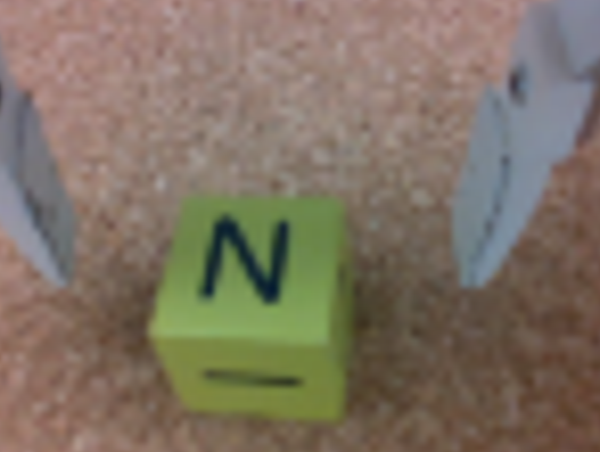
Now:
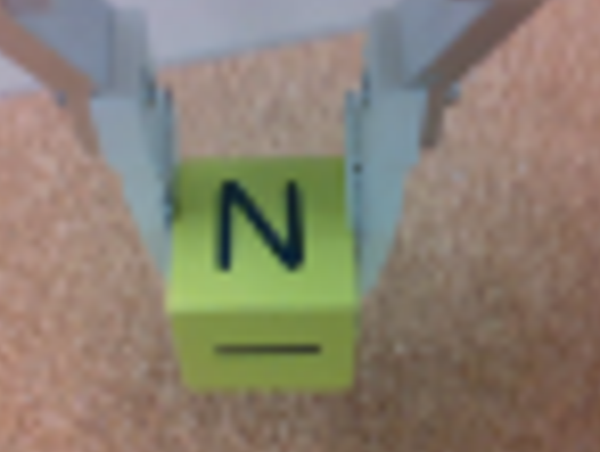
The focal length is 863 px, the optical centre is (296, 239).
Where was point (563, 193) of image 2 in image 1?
out of view
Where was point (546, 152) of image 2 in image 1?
out of view
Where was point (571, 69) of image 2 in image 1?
out of view
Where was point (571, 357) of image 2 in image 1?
out of view
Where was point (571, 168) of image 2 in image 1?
out of view
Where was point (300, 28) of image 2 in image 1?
out of view
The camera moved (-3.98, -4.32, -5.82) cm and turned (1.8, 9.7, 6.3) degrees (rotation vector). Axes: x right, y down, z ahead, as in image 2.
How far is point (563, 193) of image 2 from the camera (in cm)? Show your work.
In image 1: out of view, so can't triangulate
Depth ≈ 31.6 cm
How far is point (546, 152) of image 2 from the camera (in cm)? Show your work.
In image 1: out of view, so can't triangulate
Depth ≈ 32.7 cm
